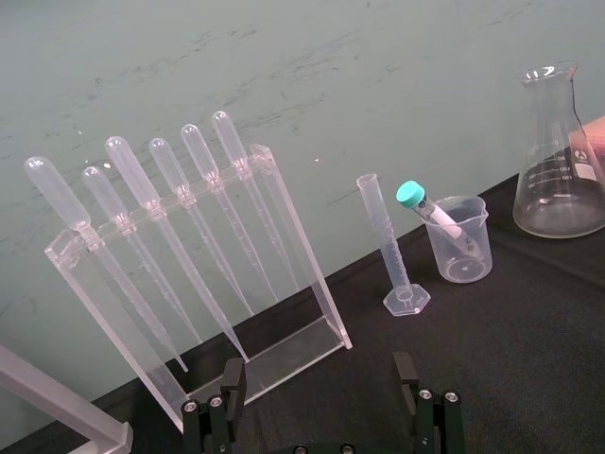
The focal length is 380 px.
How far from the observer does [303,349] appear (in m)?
0.328

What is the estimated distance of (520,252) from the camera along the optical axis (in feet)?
1.078

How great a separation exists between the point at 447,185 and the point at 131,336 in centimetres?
62.4

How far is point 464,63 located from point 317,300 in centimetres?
54.6

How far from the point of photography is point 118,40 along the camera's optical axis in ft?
1.622

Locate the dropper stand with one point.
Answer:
(302,256)

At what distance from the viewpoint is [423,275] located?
13.96 inches

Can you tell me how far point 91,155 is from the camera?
52.7 centimetres

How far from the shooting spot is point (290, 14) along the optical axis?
0.549 metres

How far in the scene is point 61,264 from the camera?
0.246 meters

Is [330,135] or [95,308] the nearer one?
[95,308]

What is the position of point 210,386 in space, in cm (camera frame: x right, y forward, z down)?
(-8.7, 33.9, 14.4)

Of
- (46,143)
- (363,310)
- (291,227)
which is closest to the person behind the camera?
(291,227)

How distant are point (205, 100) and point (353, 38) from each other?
25.1 centimetres

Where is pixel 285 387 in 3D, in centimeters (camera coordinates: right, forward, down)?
(-1.6, 30.5, 13.1)

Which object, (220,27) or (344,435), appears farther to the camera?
(220,27)

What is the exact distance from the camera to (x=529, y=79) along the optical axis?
1.015ft

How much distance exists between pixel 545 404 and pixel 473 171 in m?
0.601
